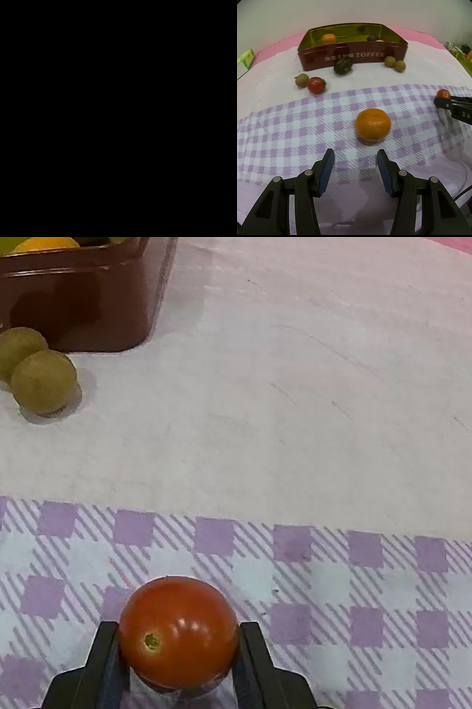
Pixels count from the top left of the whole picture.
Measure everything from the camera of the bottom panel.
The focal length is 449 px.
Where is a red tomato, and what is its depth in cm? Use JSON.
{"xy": [179, 632], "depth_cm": 10.1}
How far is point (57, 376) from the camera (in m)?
0.152
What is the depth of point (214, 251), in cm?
21.9
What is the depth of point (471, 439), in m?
0.161
